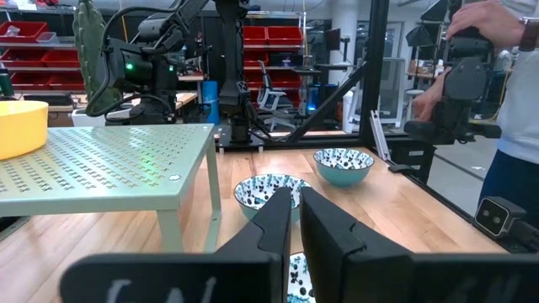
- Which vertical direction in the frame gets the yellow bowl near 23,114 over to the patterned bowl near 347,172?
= down
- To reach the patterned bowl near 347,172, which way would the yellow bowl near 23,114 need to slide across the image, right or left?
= right
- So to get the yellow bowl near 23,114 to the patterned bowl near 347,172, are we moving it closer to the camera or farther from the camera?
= farther
